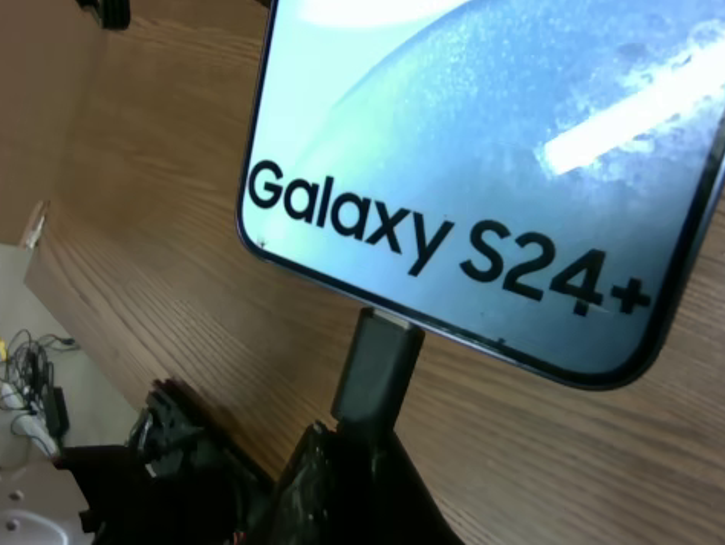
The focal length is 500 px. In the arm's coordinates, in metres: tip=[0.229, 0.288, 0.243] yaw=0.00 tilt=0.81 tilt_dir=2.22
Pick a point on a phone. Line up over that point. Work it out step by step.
Phone: at (496, 132)
Where the gripper would land: (585, 391)
Offset right in the image ≈ 0.034 m, after correcting for the viewing angle (in raw pixels, the point is left of the landing spot)
Offset up in the image ≈ 0.048 m
Image right, in the arm's axes = (cos(yaw), sin(yaw)) = (cos(0.00), sin(0.00)) = (1.000, 0.000)
Image up, in the arm's axes = (-sin(yaw), cos(yaw)) = (0.000, 1.000)
Move = offset right · image right + offset up · image up = 0.034 · (1.000, 0.000) + 0.048 · (0.000, 1.000) = (0.034, 0.048) m
Target = tip + move = (0.229, 0.288) + (0.034, 0.048) = (0.263, 0.336) m
Distance to move = √(0.034² + 0.048²) = 0.059 m
Already lined up (within 0.02 m)? 0.059 ≥ 0.02, so no
